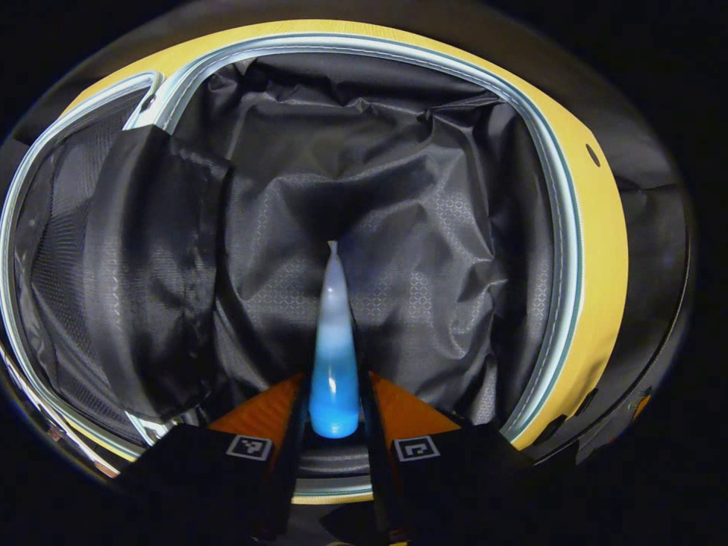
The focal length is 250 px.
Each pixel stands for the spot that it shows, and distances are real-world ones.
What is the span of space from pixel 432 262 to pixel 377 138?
4.01 inches

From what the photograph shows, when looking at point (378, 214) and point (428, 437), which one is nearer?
point (428, 437)

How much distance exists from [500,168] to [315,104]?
14.2cm

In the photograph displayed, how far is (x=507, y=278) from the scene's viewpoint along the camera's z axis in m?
0.148

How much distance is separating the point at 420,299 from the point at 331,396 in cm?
8.6

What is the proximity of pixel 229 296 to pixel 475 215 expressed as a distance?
0.172 meters

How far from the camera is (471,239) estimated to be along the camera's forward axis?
0.157 m

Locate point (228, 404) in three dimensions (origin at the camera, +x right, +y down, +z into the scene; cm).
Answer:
(-8.6, 9.8, 11.8)

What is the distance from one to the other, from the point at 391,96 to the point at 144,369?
237mm

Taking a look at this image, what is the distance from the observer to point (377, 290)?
0.478 feet

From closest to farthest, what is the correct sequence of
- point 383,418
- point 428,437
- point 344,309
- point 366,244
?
point 428,437 → point 383,418 → point 344,309 → point 366,244

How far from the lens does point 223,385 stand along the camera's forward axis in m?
0.121

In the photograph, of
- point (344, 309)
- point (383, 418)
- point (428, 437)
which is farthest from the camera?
point (344, 309)

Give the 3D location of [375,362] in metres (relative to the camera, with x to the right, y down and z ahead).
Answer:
(0.009, 0.066, 0.149)

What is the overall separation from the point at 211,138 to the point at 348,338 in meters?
0.149

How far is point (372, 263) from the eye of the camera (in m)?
0.144

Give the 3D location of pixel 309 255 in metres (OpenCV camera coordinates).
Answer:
(-0.031, -0.012, 0.134)

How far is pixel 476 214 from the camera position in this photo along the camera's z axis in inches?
6.16

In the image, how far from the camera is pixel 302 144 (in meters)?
0.131

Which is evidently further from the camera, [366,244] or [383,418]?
[366,244]

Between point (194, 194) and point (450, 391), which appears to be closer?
point (194, 194)

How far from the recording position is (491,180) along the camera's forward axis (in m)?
0.151

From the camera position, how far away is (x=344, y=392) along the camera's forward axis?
11.4cm
